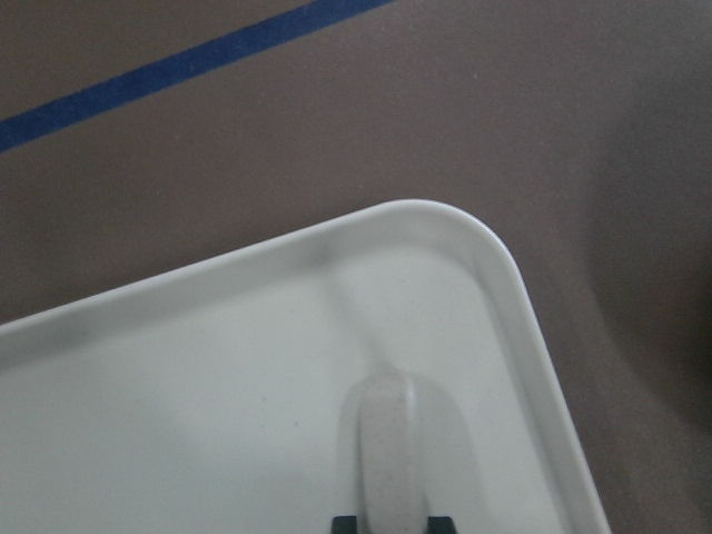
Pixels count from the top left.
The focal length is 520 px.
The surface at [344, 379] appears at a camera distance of 16 centimetres.
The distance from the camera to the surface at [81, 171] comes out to 17 centimetres.
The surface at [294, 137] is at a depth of 17 centimetres.
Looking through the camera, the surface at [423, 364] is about 16 centimetres away.
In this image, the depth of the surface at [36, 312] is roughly 16 centimetres.
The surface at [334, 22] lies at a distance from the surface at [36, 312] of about 14 centimetres.
